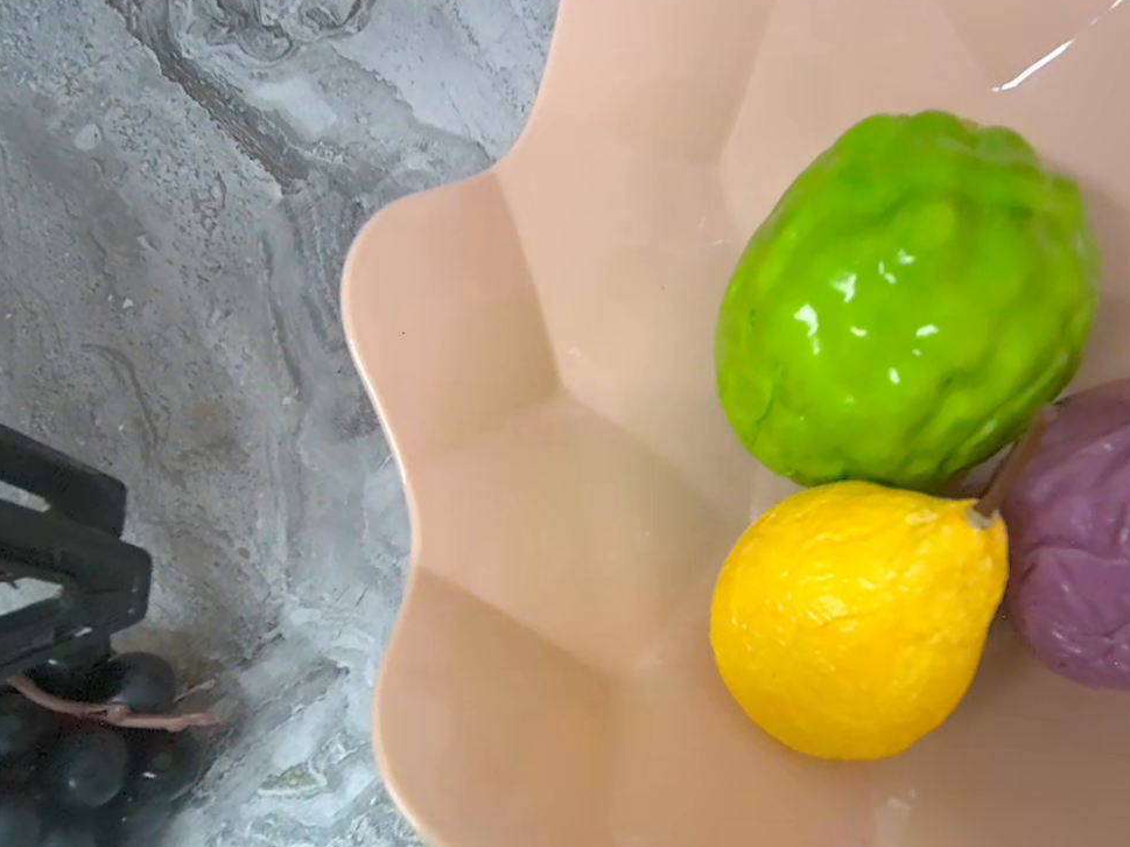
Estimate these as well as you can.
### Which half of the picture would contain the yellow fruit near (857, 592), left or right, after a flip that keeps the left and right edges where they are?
Right

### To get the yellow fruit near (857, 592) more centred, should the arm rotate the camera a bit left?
No

